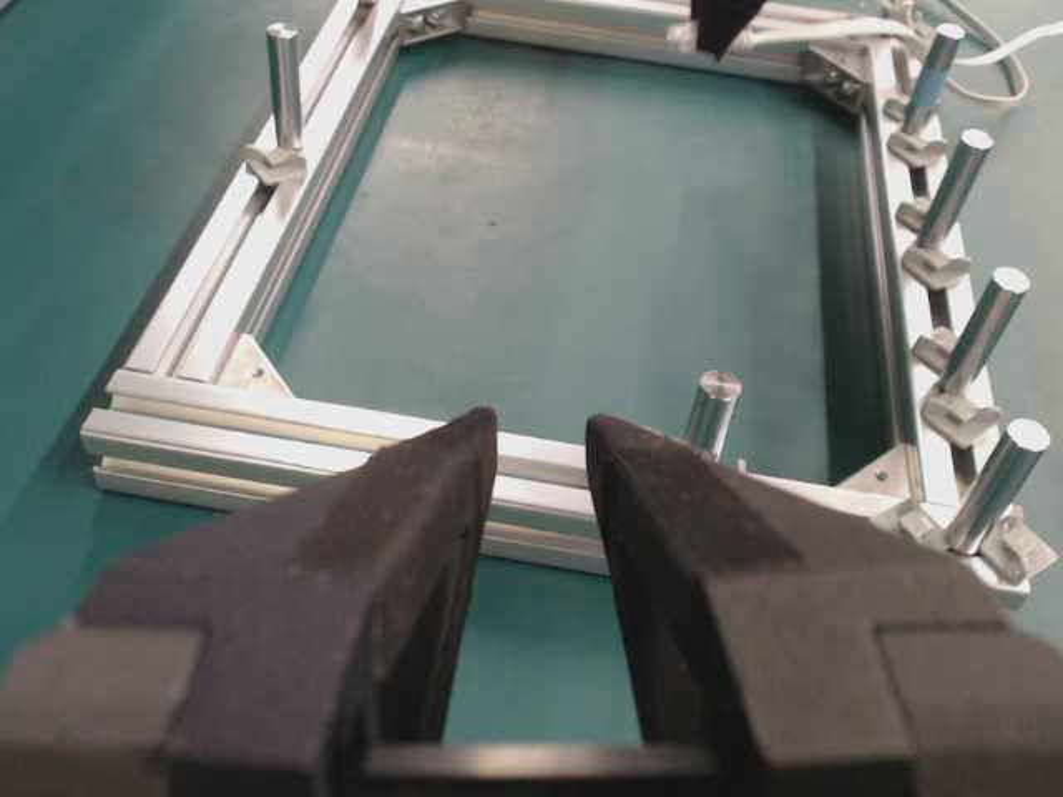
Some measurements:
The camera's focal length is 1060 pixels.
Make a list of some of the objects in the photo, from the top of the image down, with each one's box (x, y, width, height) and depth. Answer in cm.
- aluminum frame: [81, 0, 916, 573]; 35.6 cm
- white cable: [736, 18, 182, 32]; 55.9 cm
- metal rod: [267, 23, 35, 126]; 41.5 cm
- metal rod: [902, 23, 63, 111]; 47.6 cm
- metal rod: [917, 130, 76, 119]; 39.8 cm
- metal rod: [938, 267, 92, 128]; 34.3 cm
- metal rod: [684, 370, 58, 90]; 30.2 cm
- metal rod: [947, 418, 103, 138]; 29.6 cm

